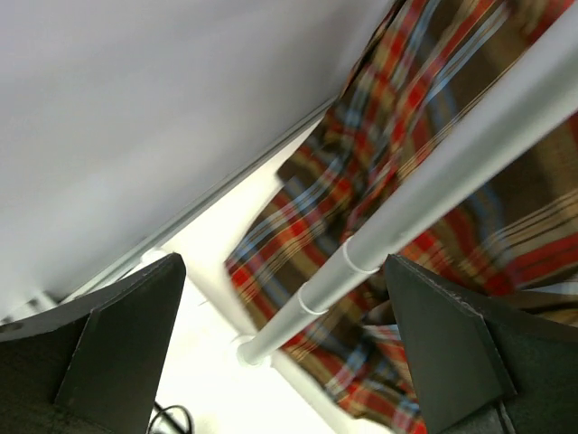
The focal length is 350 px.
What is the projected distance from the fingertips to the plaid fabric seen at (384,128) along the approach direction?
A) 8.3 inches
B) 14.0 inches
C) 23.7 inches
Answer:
B)
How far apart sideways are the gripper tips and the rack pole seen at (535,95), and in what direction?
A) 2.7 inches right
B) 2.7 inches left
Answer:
A)
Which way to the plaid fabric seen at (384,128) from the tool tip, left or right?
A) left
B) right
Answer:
B)
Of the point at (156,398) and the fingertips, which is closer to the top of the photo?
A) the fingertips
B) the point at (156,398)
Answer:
A)
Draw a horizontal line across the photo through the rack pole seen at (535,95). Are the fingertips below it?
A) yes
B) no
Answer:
A)
